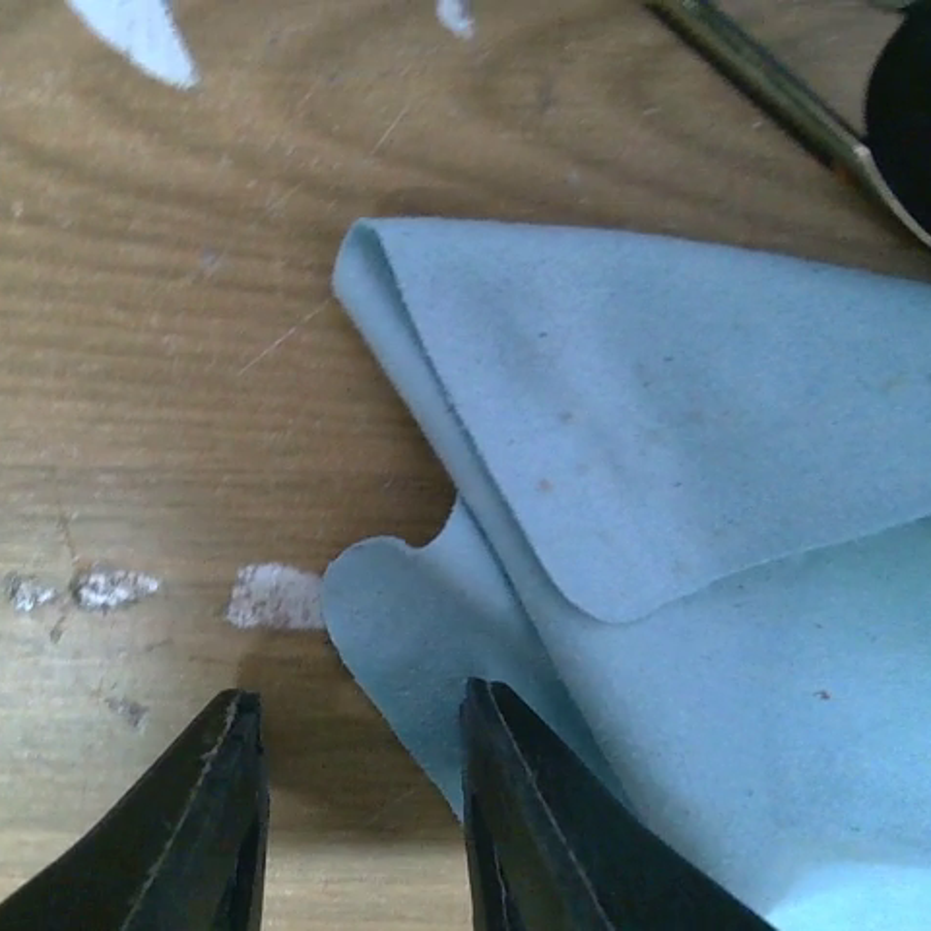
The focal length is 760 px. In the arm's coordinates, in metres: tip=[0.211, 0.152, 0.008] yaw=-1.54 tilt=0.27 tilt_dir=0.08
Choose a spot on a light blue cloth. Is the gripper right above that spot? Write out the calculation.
Light blue cloth: at (705, 547)
Spot straight below the gripper: (365, 726)
Offset right in the image ≈ 0.036 m
Offset up in the image ≈ 0.027 m
Image right, in the arm's axes = (cos(yaw), sin(yaw)) = (cos(-1.54), sin(-1.54)) = (0.031, -1.000)
Image up, in the arm's axes = (-sin(yaw), cos(yaw)) = (1.000, 0.031)
Move = offset right × image right + offset up × image up = 0.036 × (0.031, -1.000) + 0.027 × (1.000, 0.031) = (0.028, -0.035) m
Goal = tip + move = (0.211, 0.152) + (0.028, -0.035) = (0.239, 0.117) m
Length of the move = √(0.028² + (-0.035)²) = 0.045 m
Lined up (within 0.02 m)? 0.045 ≥ 0.02, so no
